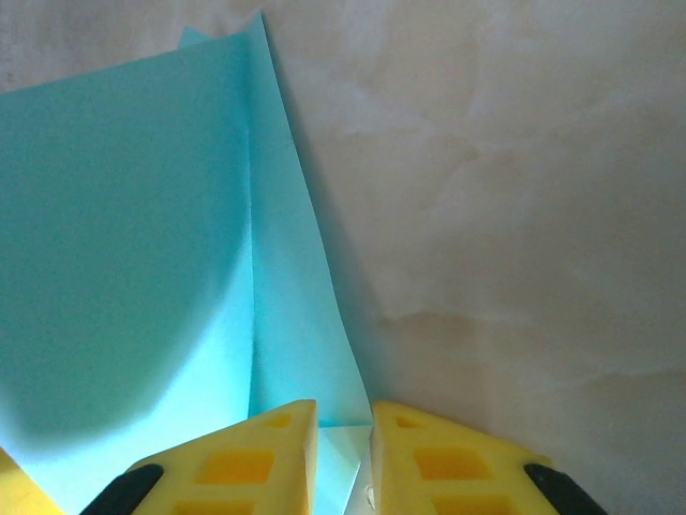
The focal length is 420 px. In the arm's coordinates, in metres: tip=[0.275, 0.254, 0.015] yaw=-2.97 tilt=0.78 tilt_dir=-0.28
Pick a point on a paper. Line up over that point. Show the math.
Paper: at (163, 251)
Spot straight below the gripper: (354, 416)
Offset right in the picture ≈ -0.034 m
Offset up in the picture ≈ 0.037 m
Picture right, in the arm's axes = (cos(yaw), sin(yaw)) = (cos(-2.97), sin(-2.97)) = (-0.985, -0.171)
Picture up, in the arm's axes = (-sin(yaw), cos(yaw)) = (0.171, -0.985)
Move = offset right · picture right + offset up · picture up = -0.034 · (-0.985, -0.171) + 0.037 · (0.171, -0.985) = (0.040, -0.031) m
Target = tip + move = (0.275, 0.254) + (0.040, -0.031) = (0.315, 0.223) m
Length of the move = √(0.040² + (-0.031)²) = 0.051 m
Lined up already (within 0.02 m)? 0.051 ≥ 0.02, so no
